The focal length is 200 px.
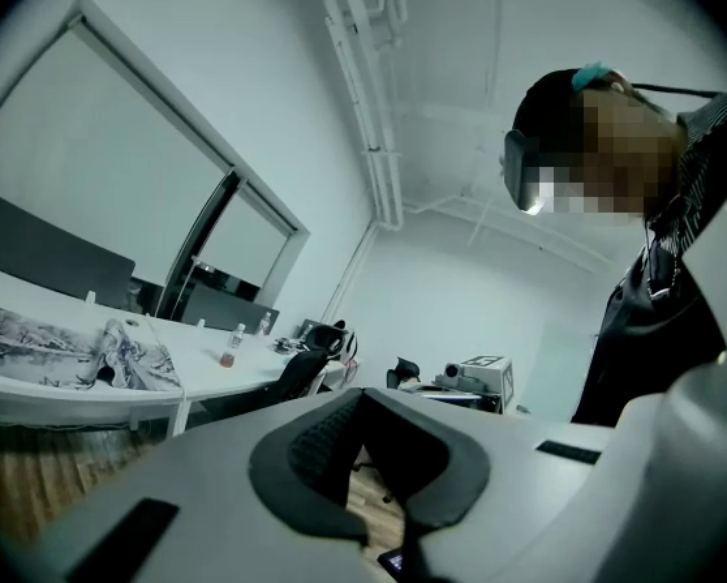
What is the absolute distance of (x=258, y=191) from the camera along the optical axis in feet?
3.939

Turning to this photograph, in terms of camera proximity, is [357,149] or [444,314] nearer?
[357,149]

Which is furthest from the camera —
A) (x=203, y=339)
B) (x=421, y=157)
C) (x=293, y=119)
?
(x=421, y=157)

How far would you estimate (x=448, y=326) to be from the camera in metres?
2.240

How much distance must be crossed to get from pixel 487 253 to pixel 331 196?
2.102 meters

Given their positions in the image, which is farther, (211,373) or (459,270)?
(459,270)

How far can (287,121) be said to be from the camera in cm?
101.6

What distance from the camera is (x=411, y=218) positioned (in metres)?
2.720

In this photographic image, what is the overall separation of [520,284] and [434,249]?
4.087 ft

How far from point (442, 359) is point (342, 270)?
163.1 cm

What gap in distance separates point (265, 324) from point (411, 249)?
2.011 m

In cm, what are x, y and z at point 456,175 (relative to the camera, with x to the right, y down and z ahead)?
(105.4, -132.1, 192.7)

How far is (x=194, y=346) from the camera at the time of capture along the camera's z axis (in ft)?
2.368

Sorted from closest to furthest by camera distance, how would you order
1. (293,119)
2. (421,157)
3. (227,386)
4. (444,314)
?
(227,386) → (293,119) → (421,157) → (444,314)

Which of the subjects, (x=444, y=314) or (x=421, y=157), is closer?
(x=421, y=157)

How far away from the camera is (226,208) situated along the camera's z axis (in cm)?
105.0

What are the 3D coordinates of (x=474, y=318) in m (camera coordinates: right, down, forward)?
(1.359, 0.333, 2.202)

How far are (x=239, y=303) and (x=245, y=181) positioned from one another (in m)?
0.793

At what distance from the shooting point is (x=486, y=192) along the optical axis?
6.358ft

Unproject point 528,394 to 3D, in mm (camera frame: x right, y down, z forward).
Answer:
(2018, 1259, 1821)

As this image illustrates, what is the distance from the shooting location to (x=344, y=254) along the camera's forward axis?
2382mm

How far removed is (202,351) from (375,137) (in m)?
2.035

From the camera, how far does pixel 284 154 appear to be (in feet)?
3.696
